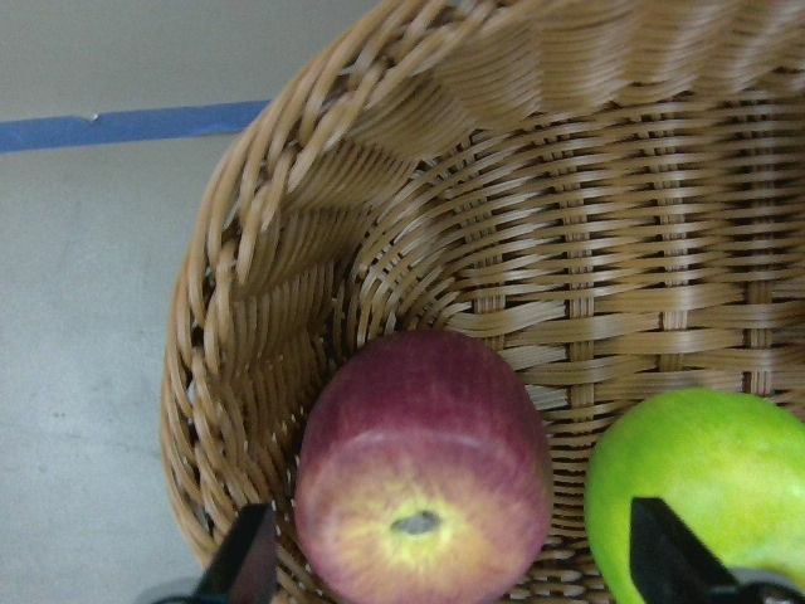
The apple at pixel x=425, y=478: nearer than 30 millimetres to the end effector's fingertips?
=> yes
